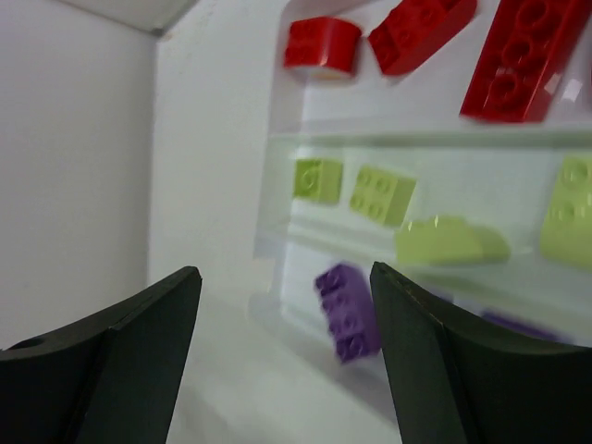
The vertical direction in the picture that takes the lime brick at (381, 196) to the purple lego at (342, 287) is down.
As viewed by the camera, the lime brick at (381, 196) sits, relative to the gripper fingers, on the right.
Direction to move the gripper sideways, toward the purple lego at (342, 287): right.
